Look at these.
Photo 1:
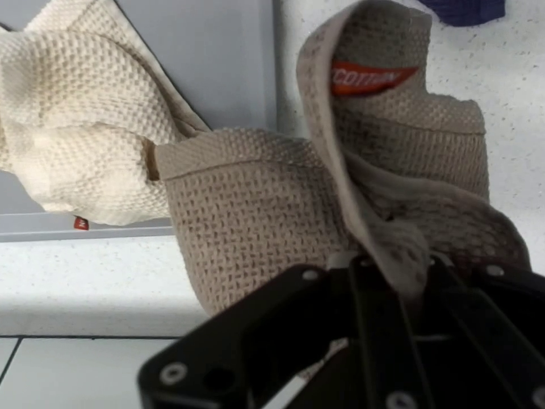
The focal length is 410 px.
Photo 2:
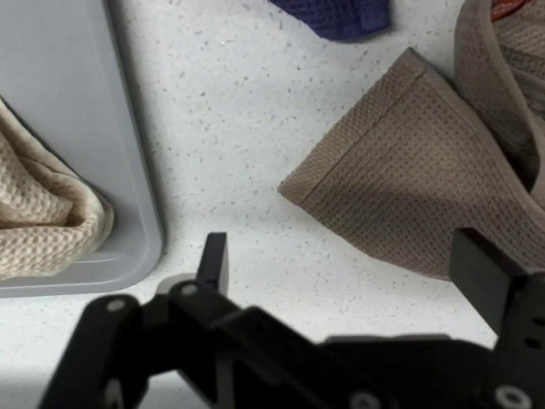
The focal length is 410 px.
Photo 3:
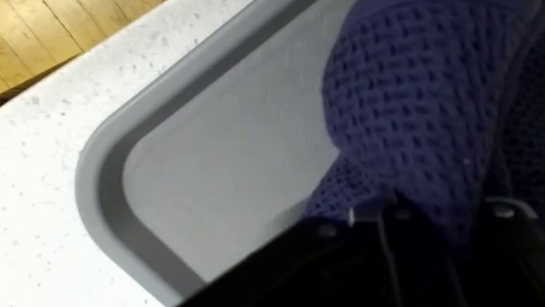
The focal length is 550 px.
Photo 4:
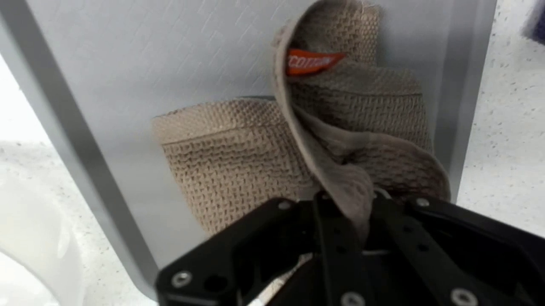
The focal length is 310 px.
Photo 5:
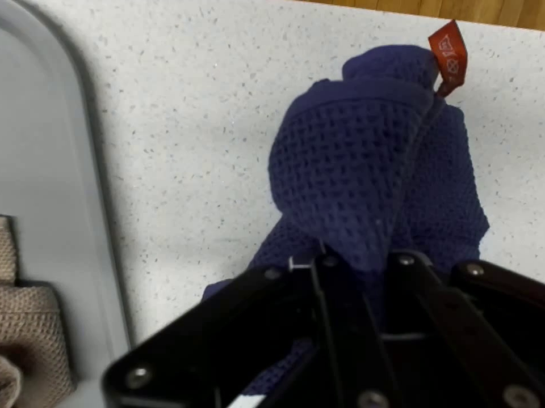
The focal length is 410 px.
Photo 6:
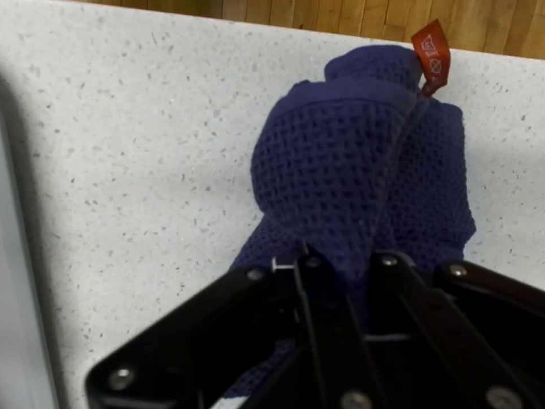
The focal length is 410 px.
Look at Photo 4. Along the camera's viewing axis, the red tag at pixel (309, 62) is 15.8 cm out.
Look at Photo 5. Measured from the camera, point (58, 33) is 22.8 cm away.
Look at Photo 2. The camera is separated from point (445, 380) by 8.3 cm.
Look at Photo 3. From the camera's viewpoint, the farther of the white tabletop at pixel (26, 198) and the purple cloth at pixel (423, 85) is the white tabletop.
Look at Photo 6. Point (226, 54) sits 20.3 cm from the camera.
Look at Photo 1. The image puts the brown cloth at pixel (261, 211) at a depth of 15.6 cm.
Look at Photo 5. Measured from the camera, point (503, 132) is 29.5 cm away.
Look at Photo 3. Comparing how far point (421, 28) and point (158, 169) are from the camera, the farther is point (158, 169).
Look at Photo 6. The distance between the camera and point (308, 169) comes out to 14.1 cm.
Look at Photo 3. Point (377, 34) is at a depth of 14.6 cm.
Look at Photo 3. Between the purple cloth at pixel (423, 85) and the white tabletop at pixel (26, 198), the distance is 24.8 cm.
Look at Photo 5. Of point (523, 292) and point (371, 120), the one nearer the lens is point (523, 292).
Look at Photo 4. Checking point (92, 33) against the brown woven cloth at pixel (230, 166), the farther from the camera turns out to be point (92, 33).
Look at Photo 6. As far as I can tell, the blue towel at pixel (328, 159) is 13.9 cm from the camera.
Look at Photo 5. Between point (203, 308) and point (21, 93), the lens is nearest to point (203, 308).
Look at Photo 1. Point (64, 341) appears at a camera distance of 51.9 cm.
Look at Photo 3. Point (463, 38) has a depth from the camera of 13.5 cm.
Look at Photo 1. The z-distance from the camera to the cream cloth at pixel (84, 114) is 27.1 cm.
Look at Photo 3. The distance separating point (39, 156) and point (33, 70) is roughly 96.1 cm.
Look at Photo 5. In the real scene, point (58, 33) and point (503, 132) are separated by 29.3 cm, point to point.
